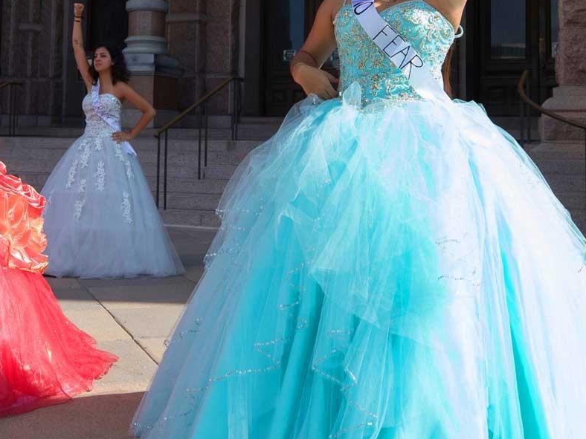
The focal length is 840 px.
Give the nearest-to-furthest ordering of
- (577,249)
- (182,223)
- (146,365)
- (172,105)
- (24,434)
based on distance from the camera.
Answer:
1. (577,249)
2. (24,434)
3. (146,365)
4. (182,223)
5. (172,105)

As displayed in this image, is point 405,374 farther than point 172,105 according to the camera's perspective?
No

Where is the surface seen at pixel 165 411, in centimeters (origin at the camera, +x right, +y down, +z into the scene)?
(-38, 57, 251)

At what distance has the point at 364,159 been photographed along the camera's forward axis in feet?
7.95

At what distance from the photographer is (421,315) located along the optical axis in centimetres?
219

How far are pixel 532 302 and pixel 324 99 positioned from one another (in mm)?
1028

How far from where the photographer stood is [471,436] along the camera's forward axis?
2.13 meters

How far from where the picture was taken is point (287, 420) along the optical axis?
2.27 meters

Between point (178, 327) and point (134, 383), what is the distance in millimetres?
1268

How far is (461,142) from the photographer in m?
2.50

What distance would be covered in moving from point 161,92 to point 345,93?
37.6ft

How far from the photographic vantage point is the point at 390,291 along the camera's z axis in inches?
87.2

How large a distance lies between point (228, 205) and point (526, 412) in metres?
1.05

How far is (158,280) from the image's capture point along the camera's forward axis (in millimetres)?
6875

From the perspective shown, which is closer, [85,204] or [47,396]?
[47,396]

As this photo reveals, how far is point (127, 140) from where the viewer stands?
25.3 ft

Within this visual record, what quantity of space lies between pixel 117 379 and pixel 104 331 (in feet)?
3.45

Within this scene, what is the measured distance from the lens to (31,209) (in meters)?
3.90

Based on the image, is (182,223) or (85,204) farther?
(182,223)

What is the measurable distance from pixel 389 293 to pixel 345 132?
564 mm

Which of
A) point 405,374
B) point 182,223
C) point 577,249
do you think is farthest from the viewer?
point 182,223

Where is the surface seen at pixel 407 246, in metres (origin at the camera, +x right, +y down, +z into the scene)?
(0.30, 0.07, 2.25)

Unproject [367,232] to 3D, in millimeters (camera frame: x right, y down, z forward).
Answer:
(202, 32, 2296)
